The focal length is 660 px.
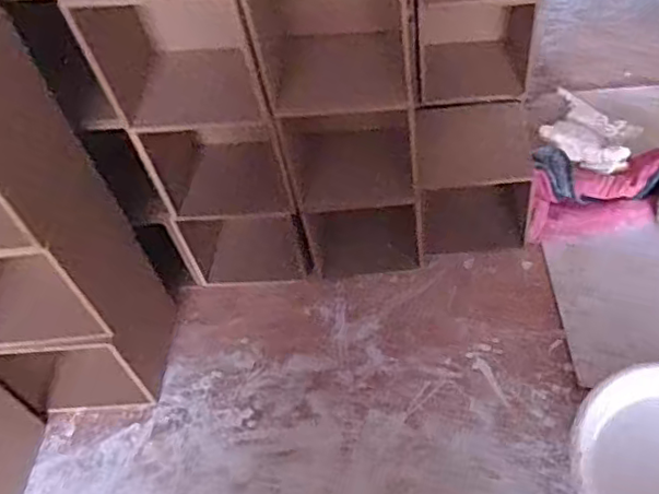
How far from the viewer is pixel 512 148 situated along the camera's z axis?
0.674 metres

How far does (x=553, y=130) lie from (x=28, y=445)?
593 millimetres

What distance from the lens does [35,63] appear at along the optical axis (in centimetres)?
48.7

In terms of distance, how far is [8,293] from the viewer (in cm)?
57.7

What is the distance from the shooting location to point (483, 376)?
1.949 feet

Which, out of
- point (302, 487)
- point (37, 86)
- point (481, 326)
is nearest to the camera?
point (37, 86)

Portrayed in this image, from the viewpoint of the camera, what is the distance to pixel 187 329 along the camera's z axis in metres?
0.688

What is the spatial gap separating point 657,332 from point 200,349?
17.43 inches

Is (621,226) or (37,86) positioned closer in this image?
(37,86)

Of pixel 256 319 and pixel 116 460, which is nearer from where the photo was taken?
pixel 116 460

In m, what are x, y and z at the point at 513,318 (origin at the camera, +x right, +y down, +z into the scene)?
(0.182, 0.071, 0.627)

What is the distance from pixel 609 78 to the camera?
81.9 centimetres

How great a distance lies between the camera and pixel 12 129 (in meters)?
0.465

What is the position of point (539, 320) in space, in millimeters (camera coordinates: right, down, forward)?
(207, 73, 619)

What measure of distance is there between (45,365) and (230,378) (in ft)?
0.578

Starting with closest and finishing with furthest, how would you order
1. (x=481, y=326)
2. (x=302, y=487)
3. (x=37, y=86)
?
(x=37, y=86)
(x=302, y=487)
(x=481, y=326)

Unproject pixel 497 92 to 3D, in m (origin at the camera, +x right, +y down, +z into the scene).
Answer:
(0.175, -0.159, 0.666)

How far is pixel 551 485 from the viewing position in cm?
52.3

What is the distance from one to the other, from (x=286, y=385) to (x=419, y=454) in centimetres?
14.3

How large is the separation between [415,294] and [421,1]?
0.279 metres

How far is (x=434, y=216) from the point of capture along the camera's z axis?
690mm

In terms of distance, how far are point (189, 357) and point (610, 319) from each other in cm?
41.1
